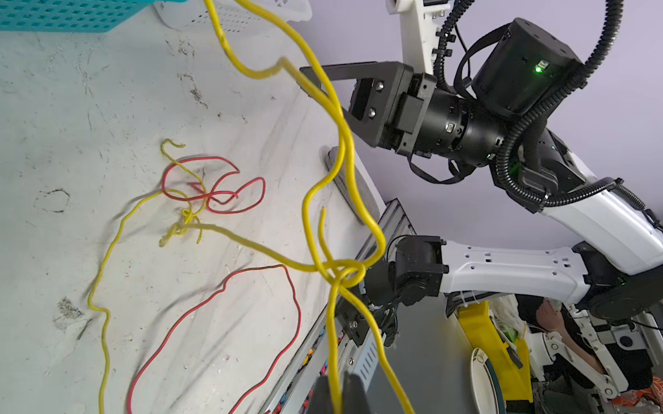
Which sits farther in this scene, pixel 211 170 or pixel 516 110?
pixel 211 170

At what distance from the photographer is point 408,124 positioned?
0.879 ft

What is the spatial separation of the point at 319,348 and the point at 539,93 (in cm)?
37.9

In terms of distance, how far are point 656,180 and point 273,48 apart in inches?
30.72

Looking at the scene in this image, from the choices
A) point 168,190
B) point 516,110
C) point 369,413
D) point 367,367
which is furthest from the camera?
point 367,367

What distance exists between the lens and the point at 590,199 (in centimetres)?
33.0

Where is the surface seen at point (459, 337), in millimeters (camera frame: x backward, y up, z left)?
(-826, -321, -336)

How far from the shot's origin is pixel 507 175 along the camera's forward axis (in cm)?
31.2

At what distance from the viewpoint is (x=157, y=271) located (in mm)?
312

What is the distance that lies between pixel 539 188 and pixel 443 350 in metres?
0.535

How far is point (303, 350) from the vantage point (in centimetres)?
41.8

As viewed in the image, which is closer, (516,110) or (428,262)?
(516,110)

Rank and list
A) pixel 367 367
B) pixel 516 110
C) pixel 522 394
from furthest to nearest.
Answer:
pixel 522 394
pixel 367 367
pixel 516 110

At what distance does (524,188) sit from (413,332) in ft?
1.397

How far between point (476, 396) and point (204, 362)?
73.1 cm

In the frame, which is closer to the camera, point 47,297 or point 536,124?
point 47,297

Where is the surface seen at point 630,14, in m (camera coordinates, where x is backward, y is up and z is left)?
(-0.537, 0.305, -0.509)

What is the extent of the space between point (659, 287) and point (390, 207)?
0.489 meters

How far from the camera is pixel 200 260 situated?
0.350 m

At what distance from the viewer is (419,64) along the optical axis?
284mm

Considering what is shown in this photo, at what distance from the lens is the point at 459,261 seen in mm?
467

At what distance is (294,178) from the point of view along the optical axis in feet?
1.733

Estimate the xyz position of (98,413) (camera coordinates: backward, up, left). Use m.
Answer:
(-0.242, -0.145, 0.174)
